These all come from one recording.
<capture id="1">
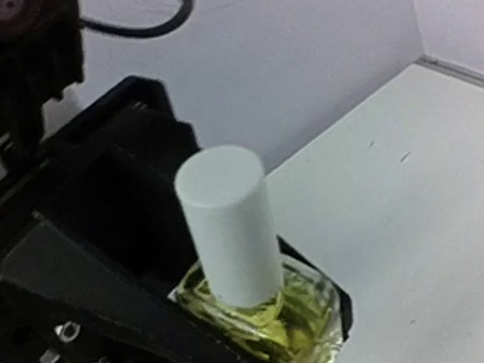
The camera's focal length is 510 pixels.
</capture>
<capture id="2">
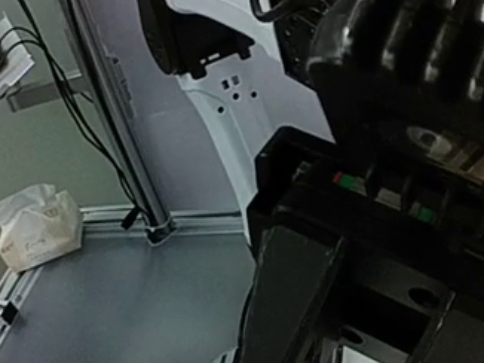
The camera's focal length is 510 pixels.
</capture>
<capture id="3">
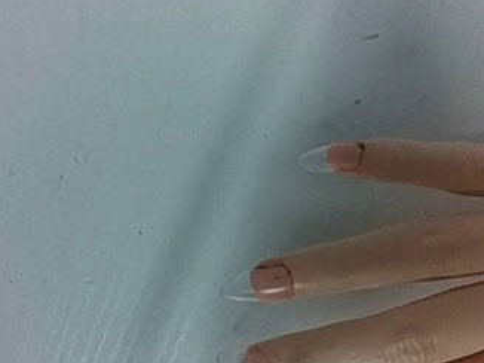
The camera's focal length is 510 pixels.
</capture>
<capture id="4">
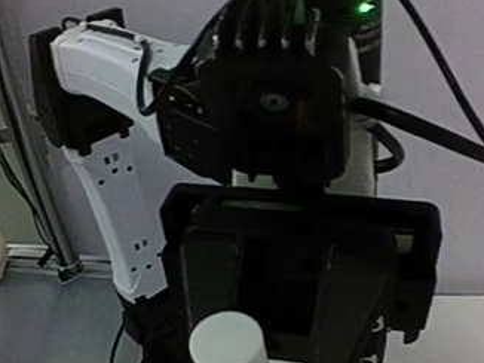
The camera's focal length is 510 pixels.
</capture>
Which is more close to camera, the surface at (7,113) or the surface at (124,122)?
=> surface at (124,122)
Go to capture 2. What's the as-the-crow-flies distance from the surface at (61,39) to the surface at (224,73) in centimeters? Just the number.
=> 33.5
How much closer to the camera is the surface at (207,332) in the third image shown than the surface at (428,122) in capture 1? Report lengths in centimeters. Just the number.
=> 55.6
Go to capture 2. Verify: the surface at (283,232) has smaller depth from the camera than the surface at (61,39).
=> yep
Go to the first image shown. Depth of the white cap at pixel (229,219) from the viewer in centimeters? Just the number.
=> 8.6
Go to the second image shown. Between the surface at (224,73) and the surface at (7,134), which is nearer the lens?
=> surface at (224,73)
